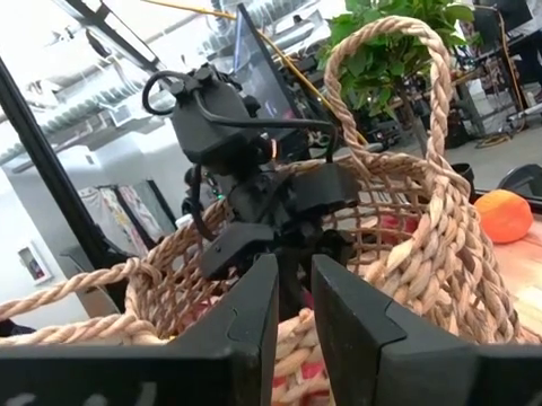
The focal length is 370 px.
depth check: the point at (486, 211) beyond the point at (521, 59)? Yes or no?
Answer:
no
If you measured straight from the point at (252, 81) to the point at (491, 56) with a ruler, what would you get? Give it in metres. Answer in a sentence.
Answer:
They're about 3.58m apart.
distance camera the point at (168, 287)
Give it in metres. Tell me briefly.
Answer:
Somewhere near 0.33m.
